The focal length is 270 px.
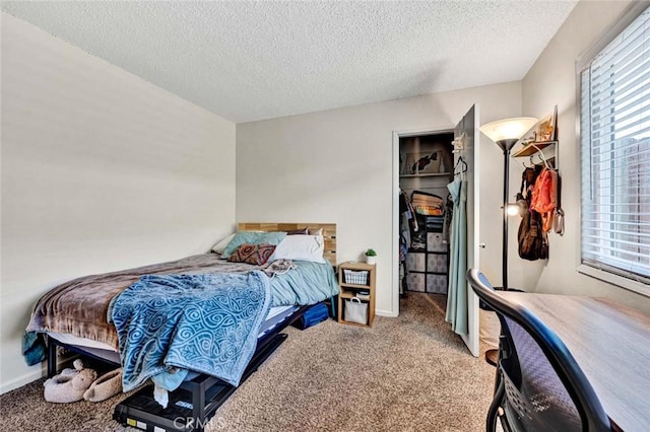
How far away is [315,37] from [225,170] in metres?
2.28

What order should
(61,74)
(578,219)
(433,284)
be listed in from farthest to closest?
(433,284) → (61,74) → (578,219)

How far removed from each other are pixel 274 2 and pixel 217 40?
2.04 feet

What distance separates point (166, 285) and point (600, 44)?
9.84 ft

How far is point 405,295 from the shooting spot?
3.80 metres

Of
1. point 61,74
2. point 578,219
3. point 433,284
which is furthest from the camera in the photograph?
point 433,284

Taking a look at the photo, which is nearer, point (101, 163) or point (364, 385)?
point (364, 385)

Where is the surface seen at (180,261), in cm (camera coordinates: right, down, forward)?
(-157, 49, 293)

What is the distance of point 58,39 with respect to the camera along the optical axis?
81.0 inches

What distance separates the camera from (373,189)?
10.5 feet

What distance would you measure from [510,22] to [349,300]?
8.90ft

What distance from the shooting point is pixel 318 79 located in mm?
2678

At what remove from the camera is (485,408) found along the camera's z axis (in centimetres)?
159

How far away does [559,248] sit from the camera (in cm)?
193

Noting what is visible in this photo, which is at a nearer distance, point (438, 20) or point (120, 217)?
point (438, 20)

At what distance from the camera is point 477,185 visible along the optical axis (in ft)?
7.12

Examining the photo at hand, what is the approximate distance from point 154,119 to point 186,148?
0.45m

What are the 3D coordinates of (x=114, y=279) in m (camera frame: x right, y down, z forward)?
(-1.61, 0.48, 2.06)

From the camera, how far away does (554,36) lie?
202 centimetres

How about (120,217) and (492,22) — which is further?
(120,217)

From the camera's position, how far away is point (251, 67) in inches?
97.3

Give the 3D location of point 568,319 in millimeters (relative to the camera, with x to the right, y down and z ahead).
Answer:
(928, 397, 1029)

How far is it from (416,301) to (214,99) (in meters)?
3.56
